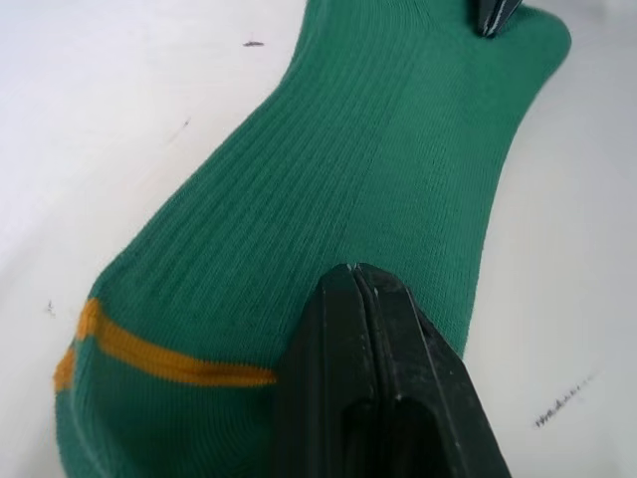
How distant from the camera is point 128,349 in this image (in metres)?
0.074

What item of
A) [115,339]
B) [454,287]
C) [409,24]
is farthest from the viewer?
[409,24]

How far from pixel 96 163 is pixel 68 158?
0.033ft

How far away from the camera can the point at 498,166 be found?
0.402 feet

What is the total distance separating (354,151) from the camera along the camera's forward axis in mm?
112

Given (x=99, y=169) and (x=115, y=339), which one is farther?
(x=99, y=169)

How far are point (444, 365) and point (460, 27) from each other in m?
0.132

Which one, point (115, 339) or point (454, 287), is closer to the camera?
point (115, 339)

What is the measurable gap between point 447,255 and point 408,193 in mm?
20

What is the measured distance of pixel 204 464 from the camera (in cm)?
7.1

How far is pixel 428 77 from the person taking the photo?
0.434 feet

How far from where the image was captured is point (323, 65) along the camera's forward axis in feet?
0.418

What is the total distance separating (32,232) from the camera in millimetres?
112

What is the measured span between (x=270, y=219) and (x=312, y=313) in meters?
0.031

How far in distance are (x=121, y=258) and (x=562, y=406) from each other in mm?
112

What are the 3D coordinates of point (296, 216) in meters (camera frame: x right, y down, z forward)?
(-0.005, -0.005, 0.098)

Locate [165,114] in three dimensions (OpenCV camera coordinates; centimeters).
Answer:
(-5.4, -4.4, 13.9)

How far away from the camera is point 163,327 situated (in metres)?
0.077

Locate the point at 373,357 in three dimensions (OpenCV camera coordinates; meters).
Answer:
(0.009, 0.018, 0.061)

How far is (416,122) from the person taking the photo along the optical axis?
12.2 cm

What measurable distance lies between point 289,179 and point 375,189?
24mm

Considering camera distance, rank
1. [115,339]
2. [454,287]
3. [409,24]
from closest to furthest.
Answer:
[115,339], [454,287], [409,24]
